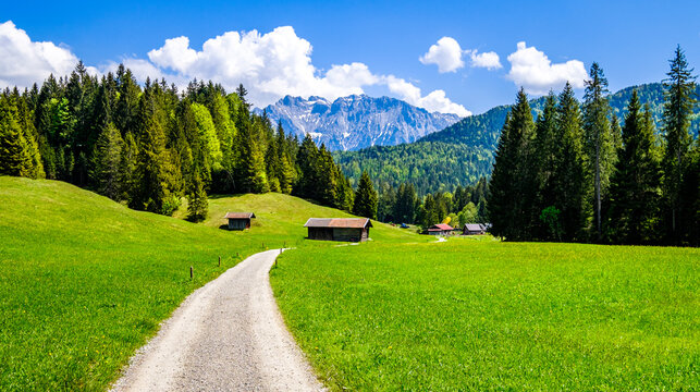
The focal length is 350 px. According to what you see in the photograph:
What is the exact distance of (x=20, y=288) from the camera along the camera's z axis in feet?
64.0

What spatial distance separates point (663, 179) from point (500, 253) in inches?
942

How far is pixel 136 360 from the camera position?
37.8 ft

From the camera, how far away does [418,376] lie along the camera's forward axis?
32.2 ft

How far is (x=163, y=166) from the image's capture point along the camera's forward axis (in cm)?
6850

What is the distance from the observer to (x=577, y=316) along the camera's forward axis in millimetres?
15062

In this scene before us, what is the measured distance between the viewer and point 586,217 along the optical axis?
153 feet

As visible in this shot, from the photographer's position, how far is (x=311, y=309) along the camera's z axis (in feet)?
56.2

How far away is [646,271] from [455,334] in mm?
17868

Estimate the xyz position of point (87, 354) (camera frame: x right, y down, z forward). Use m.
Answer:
(-8.39, 5.07, 11.27)

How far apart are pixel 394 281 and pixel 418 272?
4.01 meters

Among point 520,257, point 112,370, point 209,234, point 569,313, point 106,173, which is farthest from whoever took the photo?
point 106,173

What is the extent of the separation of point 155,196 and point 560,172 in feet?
228

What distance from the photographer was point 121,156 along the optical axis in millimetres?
73625

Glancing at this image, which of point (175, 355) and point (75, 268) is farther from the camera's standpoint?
point (75, 268)

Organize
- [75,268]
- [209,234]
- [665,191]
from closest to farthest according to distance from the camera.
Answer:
[75,268] < [665,191] < [209,234]

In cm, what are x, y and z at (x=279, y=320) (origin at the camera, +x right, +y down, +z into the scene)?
(-320, 563, 1593)

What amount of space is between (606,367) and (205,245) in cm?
4887

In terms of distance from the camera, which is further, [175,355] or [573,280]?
[573,280]

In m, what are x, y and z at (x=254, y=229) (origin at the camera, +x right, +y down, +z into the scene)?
(-20.32, 7.04, 74.75)

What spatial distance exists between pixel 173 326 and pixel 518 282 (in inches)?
773

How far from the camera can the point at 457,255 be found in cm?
3769

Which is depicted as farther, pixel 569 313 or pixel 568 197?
pixel 568 197
